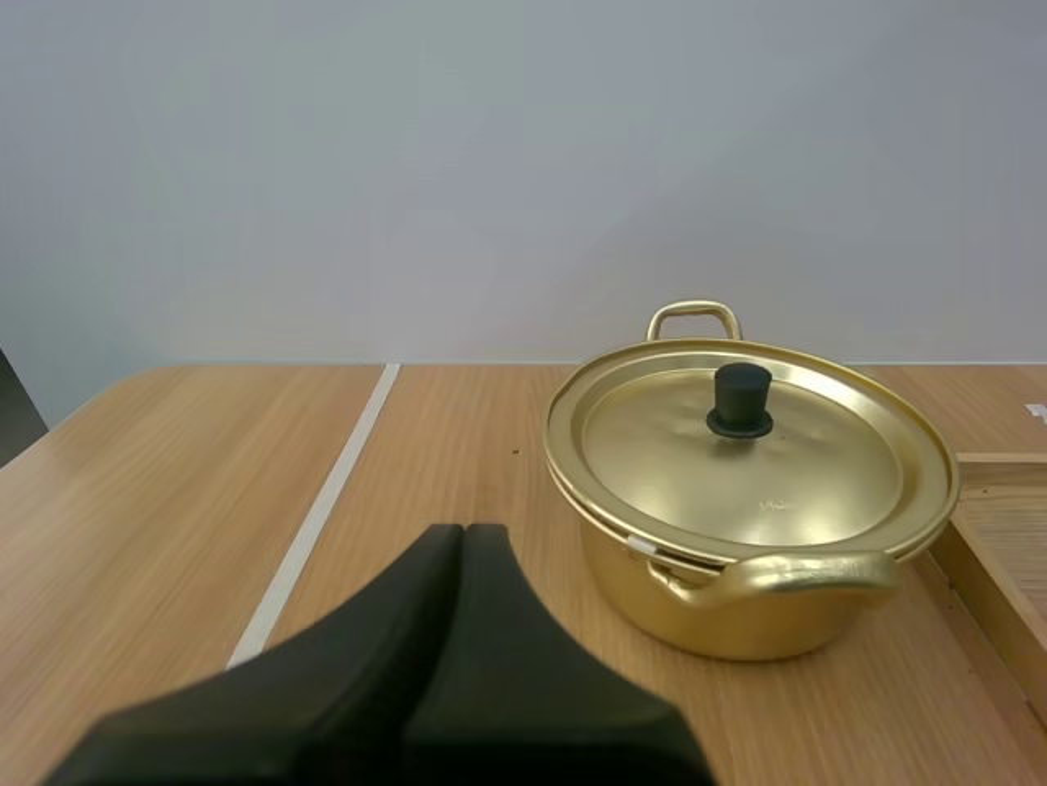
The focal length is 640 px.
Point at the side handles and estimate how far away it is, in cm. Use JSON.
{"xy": [797, 577], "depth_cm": 20.2}
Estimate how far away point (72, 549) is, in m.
0.33
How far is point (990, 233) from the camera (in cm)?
42.1
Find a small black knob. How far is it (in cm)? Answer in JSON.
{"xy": [740, 398], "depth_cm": 26.0}
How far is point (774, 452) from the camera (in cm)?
25.8
